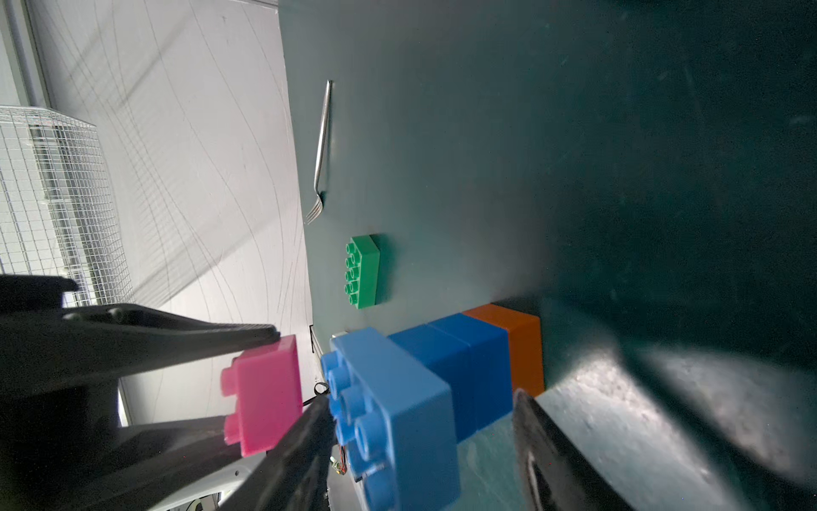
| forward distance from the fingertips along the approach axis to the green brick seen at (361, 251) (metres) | 0.18 |
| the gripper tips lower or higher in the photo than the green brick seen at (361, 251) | lower |
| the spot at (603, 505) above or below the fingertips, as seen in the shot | below |
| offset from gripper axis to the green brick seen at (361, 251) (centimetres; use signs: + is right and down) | -5, 3 |
